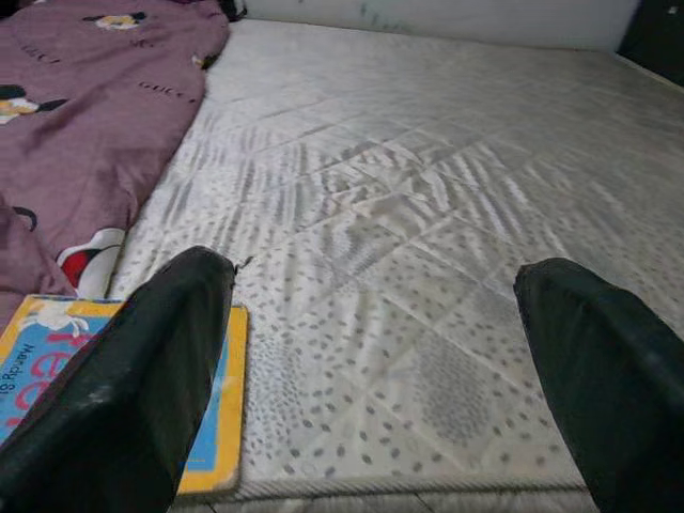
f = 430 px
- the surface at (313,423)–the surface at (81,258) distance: 26.5 cm
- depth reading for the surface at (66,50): 83.3 cm
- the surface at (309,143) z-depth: 68.8 cm
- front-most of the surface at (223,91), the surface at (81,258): the surface at (81,258)
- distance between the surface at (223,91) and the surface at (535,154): 57.8 cm
